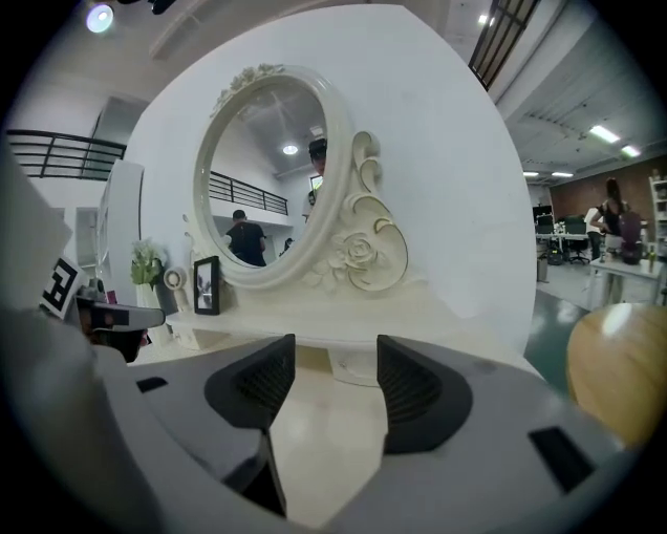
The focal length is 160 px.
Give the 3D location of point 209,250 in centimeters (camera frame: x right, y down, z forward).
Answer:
(-36.1, -4.6, 39.1)

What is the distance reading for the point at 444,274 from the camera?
0.277m

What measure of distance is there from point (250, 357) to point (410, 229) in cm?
31.0

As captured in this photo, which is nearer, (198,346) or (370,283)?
(370,283)

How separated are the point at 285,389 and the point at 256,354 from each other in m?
0.035

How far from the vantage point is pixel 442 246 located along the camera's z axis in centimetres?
27.2

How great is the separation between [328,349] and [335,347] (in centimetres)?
3.4

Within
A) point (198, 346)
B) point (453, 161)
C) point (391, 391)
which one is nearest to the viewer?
point (391, 391)

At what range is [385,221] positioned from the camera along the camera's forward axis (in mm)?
263

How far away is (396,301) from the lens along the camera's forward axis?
0.913 ft

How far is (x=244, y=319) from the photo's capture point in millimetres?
313

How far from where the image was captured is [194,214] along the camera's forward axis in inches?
15.39

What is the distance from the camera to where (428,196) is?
0.266 m

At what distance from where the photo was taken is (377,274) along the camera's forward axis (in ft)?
0.912

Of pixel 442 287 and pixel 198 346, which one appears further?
pixel 198 346

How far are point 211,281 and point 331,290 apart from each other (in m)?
0.322

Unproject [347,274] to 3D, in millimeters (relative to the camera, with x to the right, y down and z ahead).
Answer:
(27, 14, 298)

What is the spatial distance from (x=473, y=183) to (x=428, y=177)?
10.3cm

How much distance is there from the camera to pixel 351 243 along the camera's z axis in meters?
0.272

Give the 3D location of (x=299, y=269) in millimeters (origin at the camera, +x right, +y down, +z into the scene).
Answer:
(-69, 4, 317)

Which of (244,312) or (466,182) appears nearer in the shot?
(466,182)

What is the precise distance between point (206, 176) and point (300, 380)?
64.0 centimetres

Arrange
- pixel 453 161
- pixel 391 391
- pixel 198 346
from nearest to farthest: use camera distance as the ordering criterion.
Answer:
pixel 391 391 → pixel 453 161 → pixel 198 346
